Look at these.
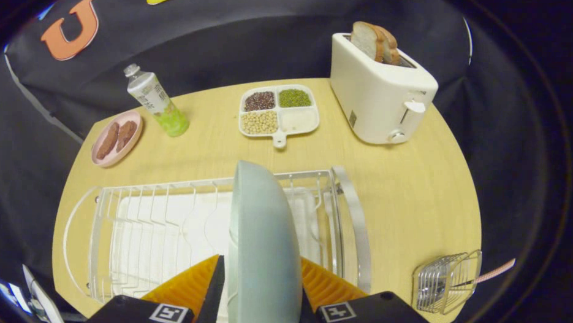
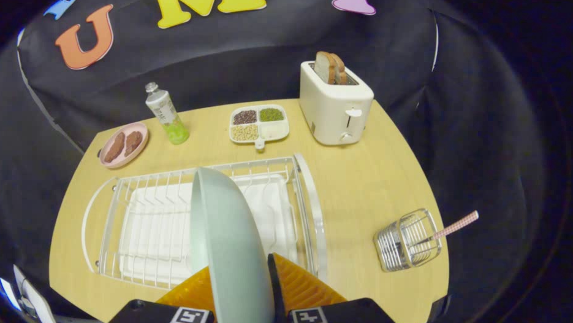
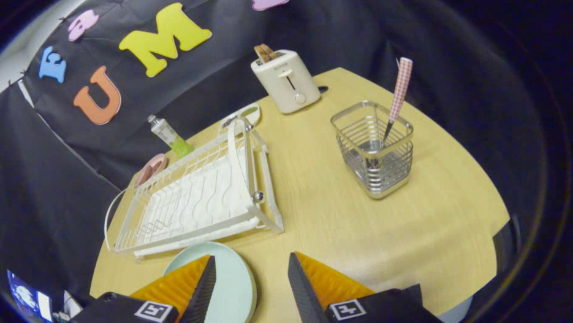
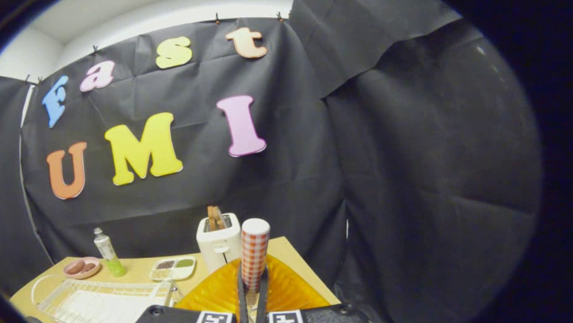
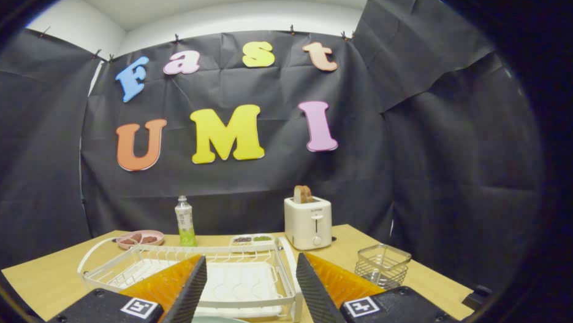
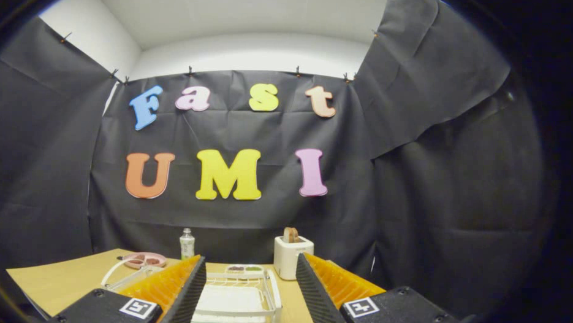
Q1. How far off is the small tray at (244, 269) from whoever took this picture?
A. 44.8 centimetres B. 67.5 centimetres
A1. B

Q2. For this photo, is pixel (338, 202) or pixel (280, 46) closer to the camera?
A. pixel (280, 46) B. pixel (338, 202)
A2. B

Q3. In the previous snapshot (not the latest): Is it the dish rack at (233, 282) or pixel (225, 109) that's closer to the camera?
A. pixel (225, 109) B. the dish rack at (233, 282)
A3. B

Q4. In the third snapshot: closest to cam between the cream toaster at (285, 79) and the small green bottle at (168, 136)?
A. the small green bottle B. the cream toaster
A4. B

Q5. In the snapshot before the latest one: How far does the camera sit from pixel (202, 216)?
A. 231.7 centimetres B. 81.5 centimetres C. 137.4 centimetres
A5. B

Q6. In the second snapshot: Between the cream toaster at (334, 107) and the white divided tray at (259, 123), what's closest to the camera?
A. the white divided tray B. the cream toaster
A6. B

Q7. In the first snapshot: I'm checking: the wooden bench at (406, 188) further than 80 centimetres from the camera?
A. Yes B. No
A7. B

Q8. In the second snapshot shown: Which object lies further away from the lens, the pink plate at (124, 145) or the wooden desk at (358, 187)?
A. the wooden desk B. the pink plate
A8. B

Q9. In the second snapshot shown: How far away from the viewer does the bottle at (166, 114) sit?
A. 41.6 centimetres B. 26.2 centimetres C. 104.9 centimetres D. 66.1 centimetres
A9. A

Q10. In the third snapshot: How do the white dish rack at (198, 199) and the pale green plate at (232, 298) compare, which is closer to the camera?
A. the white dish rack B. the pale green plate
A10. B

